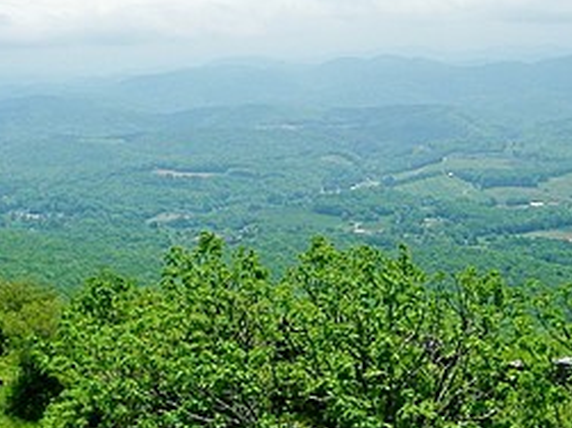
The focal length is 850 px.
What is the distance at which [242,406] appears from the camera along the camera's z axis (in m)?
18.7

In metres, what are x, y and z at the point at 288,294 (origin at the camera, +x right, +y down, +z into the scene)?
(0.04, 1.90, 20.62)

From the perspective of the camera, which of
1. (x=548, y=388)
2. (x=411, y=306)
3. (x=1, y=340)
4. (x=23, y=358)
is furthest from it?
(x=1, y=340)

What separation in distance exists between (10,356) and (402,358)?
16.6m

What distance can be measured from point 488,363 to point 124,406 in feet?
25.6

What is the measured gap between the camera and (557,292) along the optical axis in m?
18.9

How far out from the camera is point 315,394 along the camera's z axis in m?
19.1

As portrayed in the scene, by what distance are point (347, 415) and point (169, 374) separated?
418cm

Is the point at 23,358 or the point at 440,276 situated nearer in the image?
the point at 440,276

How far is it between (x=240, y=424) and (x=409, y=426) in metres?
3.58

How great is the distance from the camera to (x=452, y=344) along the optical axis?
64.5ft

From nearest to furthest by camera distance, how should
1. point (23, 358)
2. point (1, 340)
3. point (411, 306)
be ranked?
1. point (411, 306)
2. point (23, 358)
3. point (1, 340)

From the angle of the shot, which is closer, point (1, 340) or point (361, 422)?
point (361, 422)

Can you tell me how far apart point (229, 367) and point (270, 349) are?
158 centimetres

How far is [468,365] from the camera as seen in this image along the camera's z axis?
1895 centimetres

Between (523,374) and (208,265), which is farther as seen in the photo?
(208,265)

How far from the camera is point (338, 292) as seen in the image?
66.1 ft

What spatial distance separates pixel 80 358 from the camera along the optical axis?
20673 millimetres

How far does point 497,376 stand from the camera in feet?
62.2

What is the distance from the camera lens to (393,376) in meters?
18.0

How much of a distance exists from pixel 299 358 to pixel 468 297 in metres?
4.12

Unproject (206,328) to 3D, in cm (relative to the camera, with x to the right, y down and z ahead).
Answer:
(-189, 269, 2042)

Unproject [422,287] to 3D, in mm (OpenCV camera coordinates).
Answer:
(3179, 1706, 20343)
